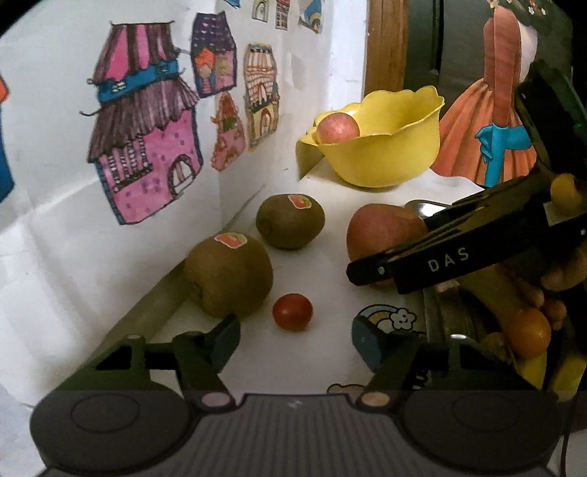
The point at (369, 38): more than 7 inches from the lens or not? Yes.
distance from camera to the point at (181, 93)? 5.1 inches.
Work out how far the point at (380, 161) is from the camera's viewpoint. 12.0 inches.
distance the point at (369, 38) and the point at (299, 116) 10.2 inches.
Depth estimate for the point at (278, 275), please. 8.6 inches.
